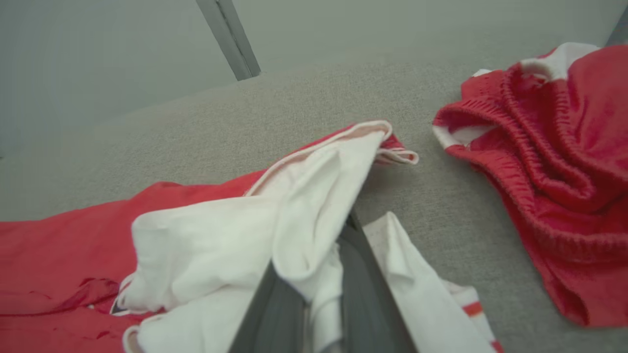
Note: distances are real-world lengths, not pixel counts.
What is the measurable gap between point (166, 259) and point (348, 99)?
20.1 cm

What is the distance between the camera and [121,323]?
0.13 meters

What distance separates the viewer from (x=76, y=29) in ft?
1.82

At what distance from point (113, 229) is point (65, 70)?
0.77 meters

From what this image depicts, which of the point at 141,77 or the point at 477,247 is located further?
the point at 141,77

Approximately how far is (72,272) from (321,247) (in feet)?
0.60

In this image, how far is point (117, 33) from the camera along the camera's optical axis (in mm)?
566

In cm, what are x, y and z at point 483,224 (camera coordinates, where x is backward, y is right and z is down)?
(-13.2, 9.4, 2.7)

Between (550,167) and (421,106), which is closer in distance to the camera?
(550,167)

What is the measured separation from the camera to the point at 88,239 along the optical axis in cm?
16.8

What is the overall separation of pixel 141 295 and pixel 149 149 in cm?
20.6

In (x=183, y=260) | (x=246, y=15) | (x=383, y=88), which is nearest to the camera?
(x=183, y=260)

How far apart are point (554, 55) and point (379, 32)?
0.52m

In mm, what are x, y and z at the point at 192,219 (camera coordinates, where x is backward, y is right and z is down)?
(-103, -51, 19)

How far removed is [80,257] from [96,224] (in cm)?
2.5

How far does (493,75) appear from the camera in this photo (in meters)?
0.18

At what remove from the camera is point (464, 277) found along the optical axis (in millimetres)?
119

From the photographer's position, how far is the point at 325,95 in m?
0.25

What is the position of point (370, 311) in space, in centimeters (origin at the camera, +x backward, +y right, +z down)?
(-5.6, 1.3, 3.1)

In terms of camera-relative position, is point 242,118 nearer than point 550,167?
No

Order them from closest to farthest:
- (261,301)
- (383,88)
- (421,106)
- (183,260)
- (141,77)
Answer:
(261,301) → (183,260) → (421,106) → (383,88) → (141,77)

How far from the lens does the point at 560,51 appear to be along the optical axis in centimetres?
15.4

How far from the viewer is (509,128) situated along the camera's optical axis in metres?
0.13
